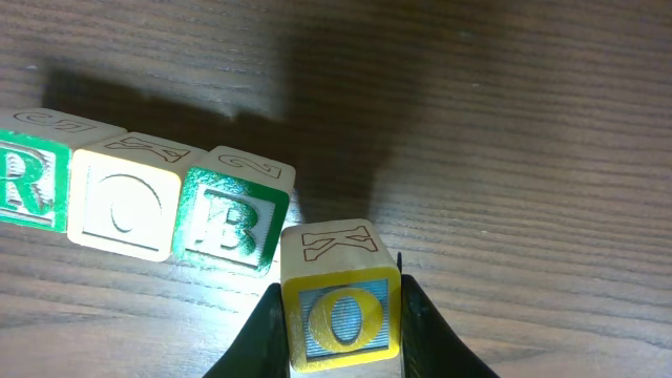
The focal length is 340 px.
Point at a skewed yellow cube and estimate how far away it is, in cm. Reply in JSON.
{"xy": [339, 272], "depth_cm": 8.5}
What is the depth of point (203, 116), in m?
0.120
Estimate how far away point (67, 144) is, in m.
0.092
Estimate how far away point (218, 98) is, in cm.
11.8
